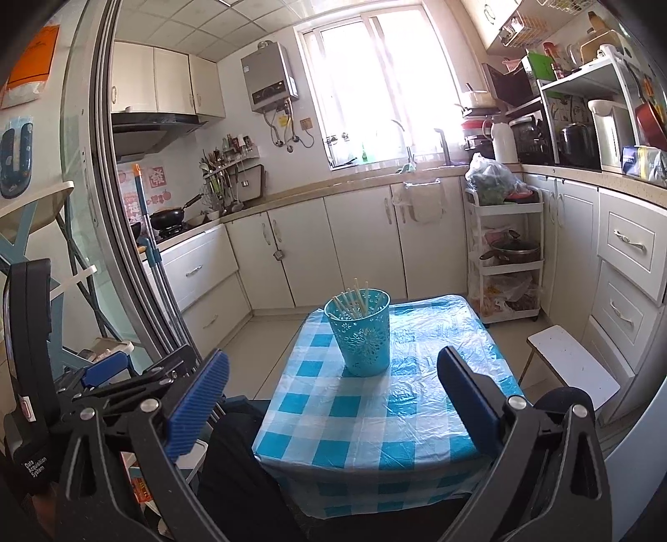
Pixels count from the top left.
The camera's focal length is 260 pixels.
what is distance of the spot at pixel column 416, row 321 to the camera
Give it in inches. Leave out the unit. 26.0
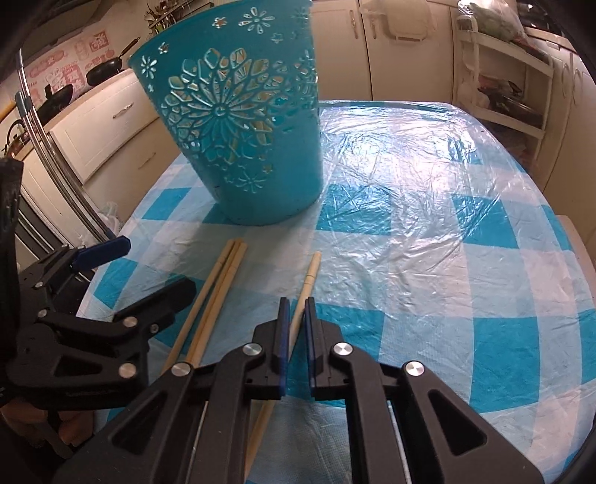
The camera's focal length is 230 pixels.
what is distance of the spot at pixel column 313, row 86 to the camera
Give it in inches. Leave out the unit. 4.8
